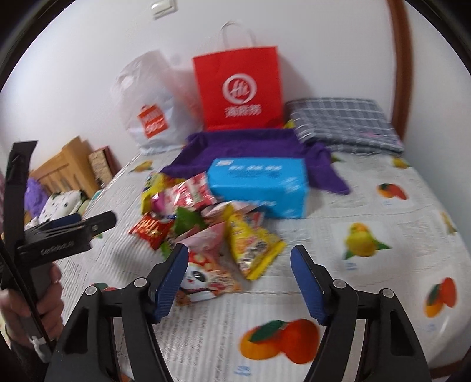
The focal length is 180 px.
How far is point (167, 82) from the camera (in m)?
0.397
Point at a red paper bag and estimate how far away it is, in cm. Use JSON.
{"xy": [239, 86], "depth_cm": 41.4}
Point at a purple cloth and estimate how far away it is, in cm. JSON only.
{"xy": [205, 147], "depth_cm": 49.6}
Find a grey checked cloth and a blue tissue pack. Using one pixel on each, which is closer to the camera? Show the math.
Grey checked cloth: at (349, 125), depth: about 42.1 cm
Blue tissue pack: at (273, 183), depth: about 24.4 cm
Compare the depths: 24.4 < 42.1
Closer: blue tissue pack
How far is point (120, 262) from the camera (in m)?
0.232
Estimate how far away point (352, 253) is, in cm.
20.1
